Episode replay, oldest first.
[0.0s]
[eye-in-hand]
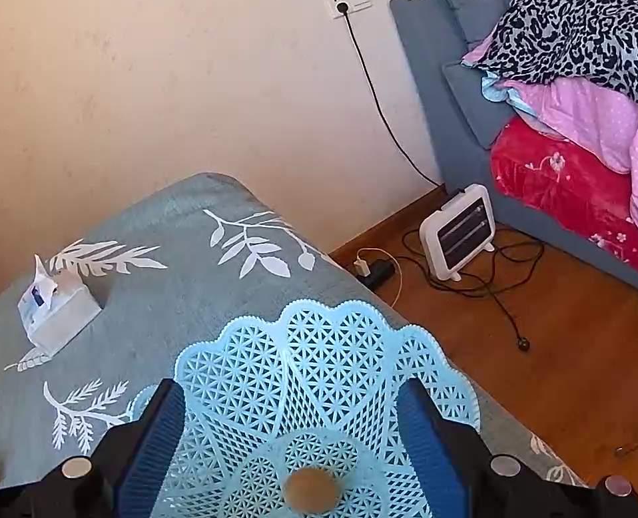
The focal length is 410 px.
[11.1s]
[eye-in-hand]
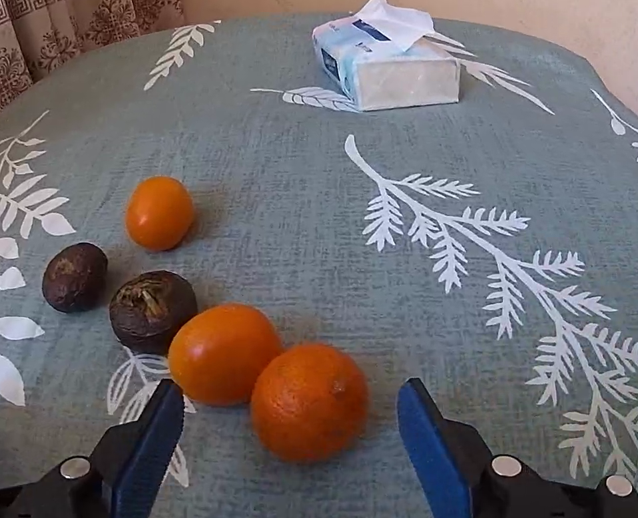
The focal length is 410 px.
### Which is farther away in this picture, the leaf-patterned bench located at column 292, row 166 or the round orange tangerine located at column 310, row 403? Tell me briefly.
The leaf-patterned bench, by depth.

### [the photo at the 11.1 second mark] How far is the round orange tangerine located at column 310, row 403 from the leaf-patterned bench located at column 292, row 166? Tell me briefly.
~175 mm

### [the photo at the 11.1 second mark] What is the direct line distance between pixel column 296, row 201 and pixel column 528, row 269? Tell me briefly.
Somewhere around 132 mm.

